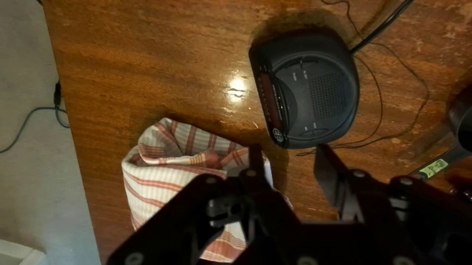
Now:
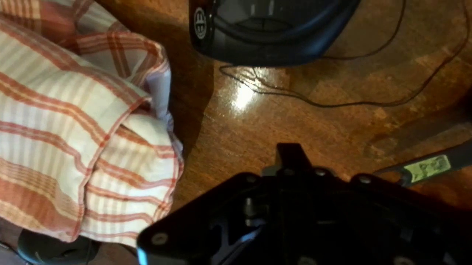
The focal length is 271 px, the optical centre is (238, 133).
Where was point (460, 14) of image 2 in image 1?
[419, 81]
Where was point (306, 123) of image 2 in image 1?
[351, 158]
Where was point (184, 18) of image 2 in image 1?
[264, 128]
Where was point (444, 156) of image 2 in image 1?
[441, 160]
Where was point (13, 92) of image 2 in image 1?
hidden
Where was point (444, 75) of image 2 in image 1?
[426, 111]
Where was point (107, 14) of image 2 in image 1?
[224, 140]
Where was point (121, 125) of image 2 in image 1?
hidden
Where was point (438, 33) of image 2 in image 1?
[411, 92]
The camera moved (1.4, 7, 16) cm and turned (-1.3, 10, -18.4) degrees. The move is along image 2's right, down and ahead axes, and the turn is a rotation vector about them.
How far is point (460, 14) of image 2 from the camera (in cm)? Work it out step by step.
In image 1: (419, 81)
Lens distortion: small
With the camera's turn undone = (419, 81) rotated by (1.3, -10, 18.4) degrees = (365, 127)
Disparity in y = 127 − 14 = 113 px
Pixels from centre = 127 − 133 = -6 px
Depth = (focal length × move down − pixels from centre × move ahead) / disparity = (271 × 7 − (-6) × 16) / 113 = (1897 − (-96)) / 113 = 1993 / 113 = 17.6 cm
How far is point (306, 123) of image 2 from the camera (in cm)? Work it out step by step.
In image 1: (351, 158)
Lens distortion: small
With the camera's turn undone = (351, 158) rotated by (1.3, -10, 18.4) degrees = (288, 176)
Disparity in y = 176 − 123 = 53 px
Pixels from centre = 176 − 133 = 43 px
Depth = (focal length × move down − pixels from centre × move ahead) / disparity = (271 × 7 − 43 × 16) / 53 = (1897 − 688) / 53 = 1209 / 53 = 22.8 cm
